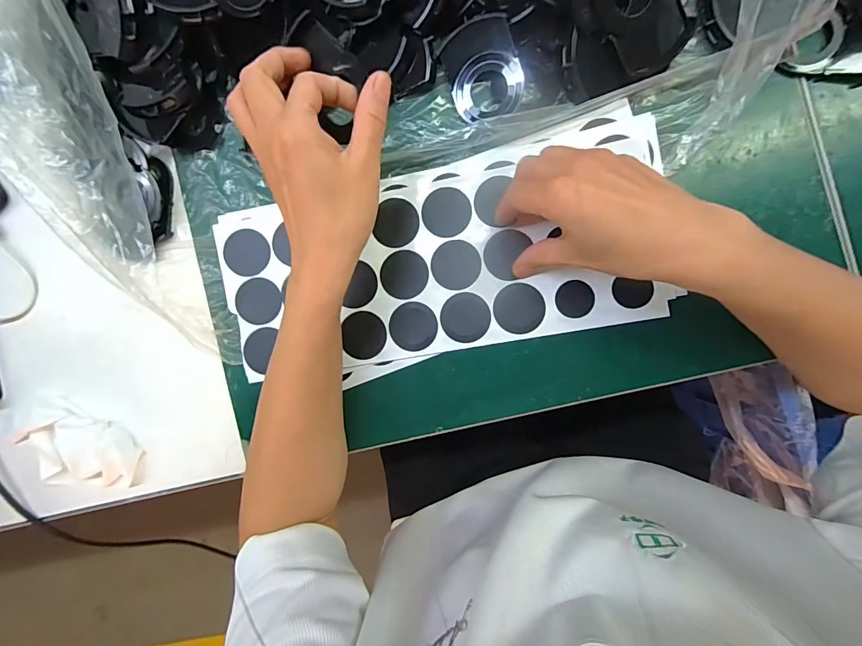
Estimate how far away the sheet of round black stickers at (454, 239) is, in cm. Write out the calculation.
Opposite edges: (219, 269), (662, 171)
True size ~ 36.8 cm
Apparent size = sqrt((662 - 219)**2 + (269 - 171)**2) = 454 px
Focal length ~ 410 px
Depth = focal length * true size / apparent size = 410 * 36.8 / 454 = 33.2 cm
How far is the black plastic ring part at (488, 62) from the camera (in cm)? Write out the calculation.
Opposite edges: (470, 20), (500, 115)
True size ~ 7.9 cm
Apparent size = sqrt((500 - 470)**2 + (115 - 20)**2) = 100 px
Depth = focal length * true size / apparent size = 410 * 7.9 / 100 = 32.4 cm
